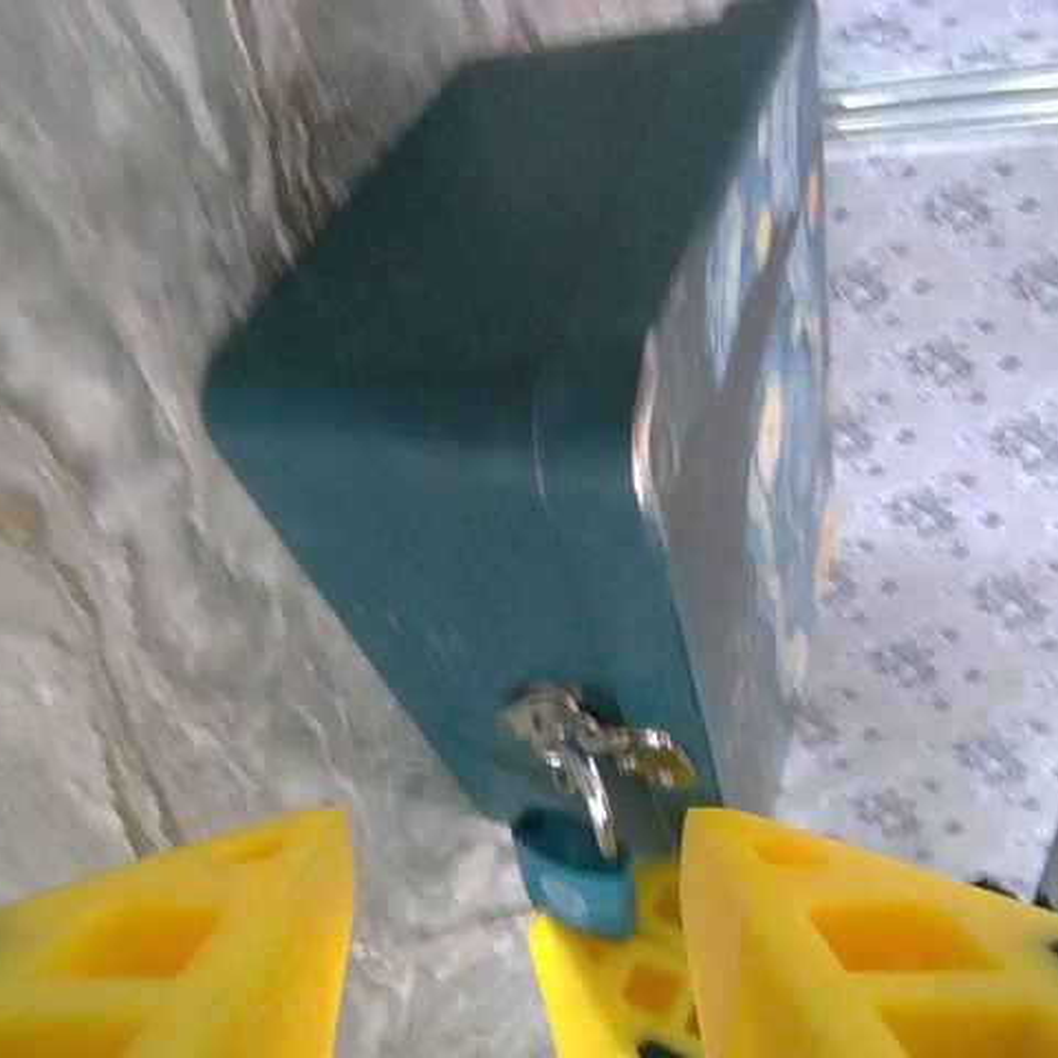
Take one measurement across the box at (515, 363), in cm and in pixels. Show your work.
Physical size ≈ 17.6 cm
Opposite edges: (507, 56), (530, 893)
Size in the image = sqrt((530 - 507)^2 + (893 - 56)^2) = 837 px
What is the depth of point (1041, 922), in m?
0.064
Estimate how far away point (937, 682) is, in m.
0.652
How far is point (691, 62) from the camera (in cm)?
15.3
